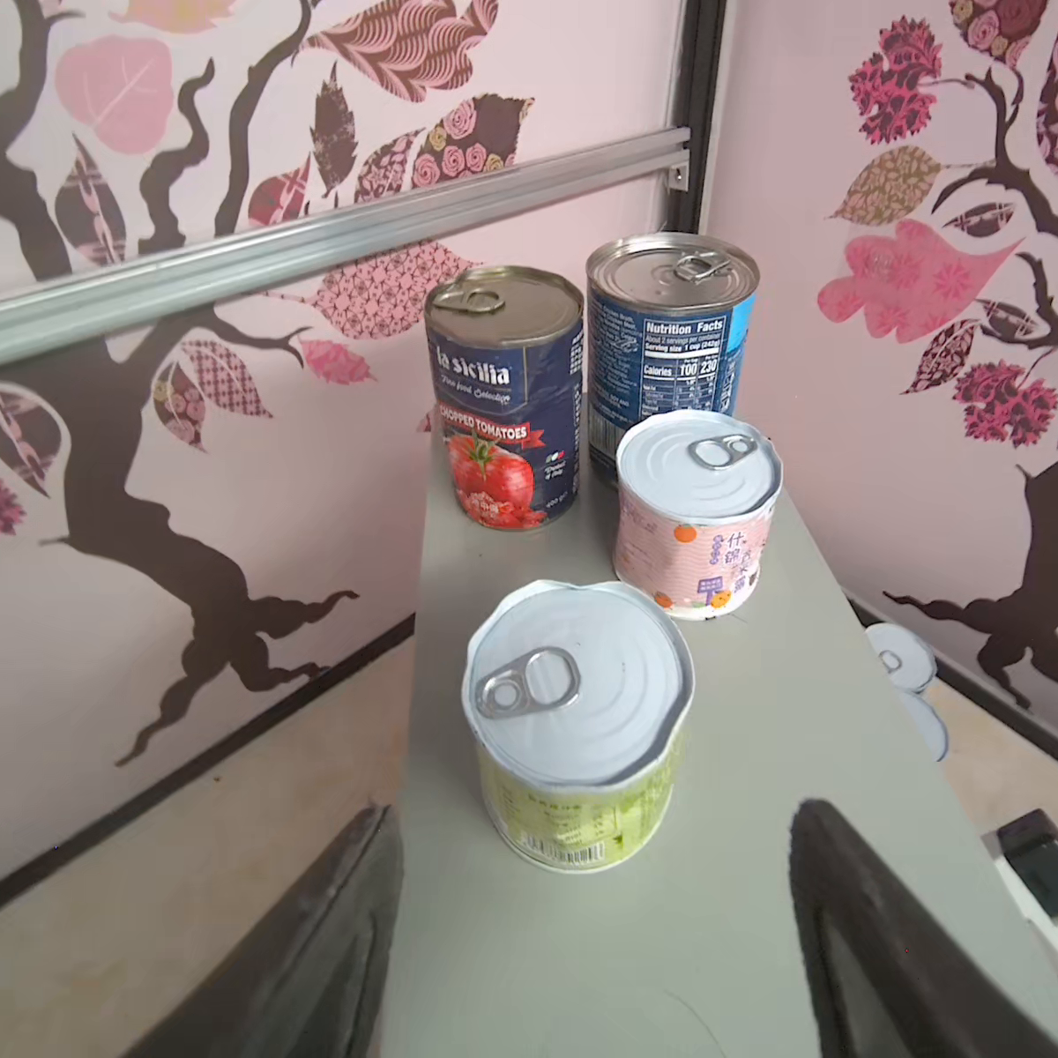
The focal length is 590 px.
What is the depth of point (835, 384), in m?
0.689
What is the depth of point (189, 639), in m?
0.566
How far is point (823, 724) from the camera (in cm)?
24.7
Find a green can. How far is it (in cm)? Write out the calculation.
Location: (576, 733)
Endpoints: (469, 725), (680, 728)
Size in the image = √((680 − 469)² + (728 − 725)²) = 211 px
Physical size ≈ 6.4 cm
Depth = focal length × physical size ÷ size in the image = 590 × 6.4 ÷ 211 = 17.9 cm
